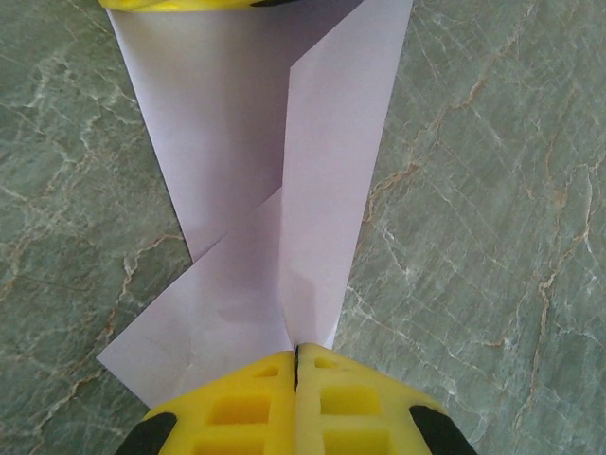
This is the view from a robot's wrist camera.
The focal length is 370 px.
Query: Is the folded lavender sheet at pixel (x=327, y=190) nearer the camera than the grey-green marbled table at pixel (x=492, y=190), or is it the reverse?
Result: folded lavender sheet
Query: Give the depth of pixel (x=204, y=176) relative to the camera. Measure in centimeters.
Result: 9.8
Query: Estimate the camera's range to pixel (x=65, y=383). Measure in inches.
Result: 3.1
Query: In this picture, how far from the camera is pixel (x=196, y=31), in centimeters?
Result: 10.1
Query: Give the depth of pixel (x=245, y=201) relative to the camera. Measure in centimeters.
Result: 10.3
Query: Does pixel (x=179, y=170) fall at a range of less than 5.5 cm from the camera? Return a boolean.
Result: False
